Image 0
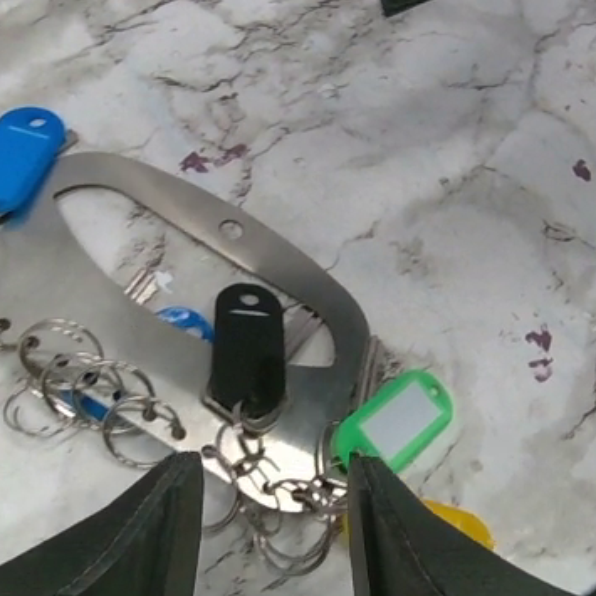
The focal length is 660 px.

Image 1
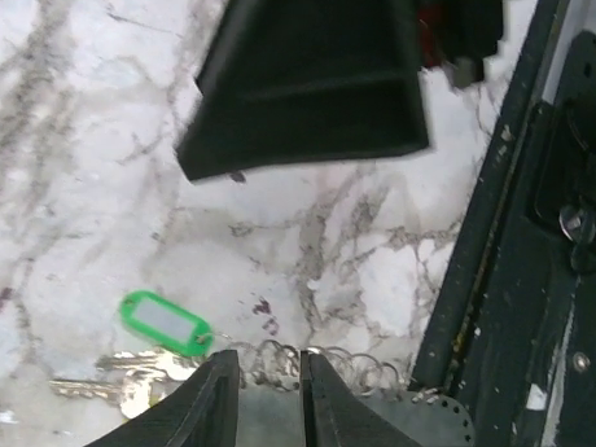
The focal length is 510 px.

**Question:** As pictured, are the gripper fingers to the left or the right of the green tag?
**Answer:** right

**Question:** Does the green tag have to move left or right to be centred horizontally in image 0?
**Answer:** left

